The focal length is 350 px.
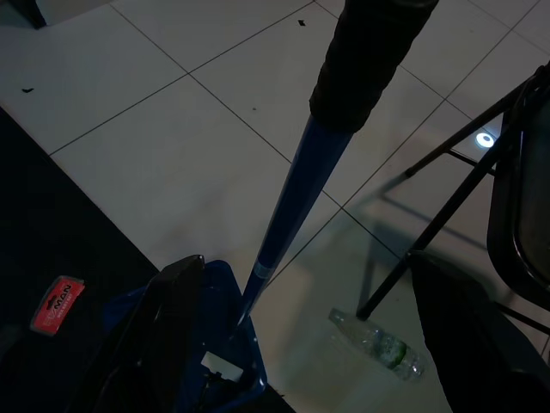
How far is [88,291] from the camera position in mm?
324

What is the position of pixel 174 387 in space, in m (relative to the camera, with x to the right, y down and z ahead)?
(-0.023, 0.042, 0.079)

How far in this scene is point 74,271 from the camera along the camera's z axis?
328 mm

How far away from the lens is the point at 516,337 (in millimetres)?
68

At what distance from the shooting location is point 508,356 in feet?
0.211

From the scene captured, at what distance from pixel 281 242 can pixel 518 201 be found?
0.247m

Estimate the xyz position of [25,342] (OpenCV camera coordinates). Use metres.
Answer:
(-0.217, 0.120, 0.300)

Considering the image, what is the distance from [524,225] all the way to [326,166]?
25.5 cm

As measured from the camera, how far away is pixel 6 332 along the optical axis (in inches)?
11.82

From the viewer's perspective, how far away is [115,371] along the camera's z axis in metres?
0.062

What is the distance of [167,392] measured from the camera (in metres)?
0.075

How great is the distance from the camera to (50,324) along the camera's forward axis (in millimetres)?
305

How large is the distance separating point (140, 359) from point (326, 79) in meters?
0.062

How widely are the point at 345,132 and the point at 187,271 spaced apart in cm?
5.5

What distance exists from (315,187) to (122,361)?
5.7 centimetres

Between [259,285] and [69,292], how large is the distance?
243mm

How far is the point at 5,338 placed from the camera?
0.298m

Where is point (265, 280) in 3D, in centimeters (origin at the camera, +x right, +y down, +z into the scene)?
(-0.5, 3.5, 15.6)
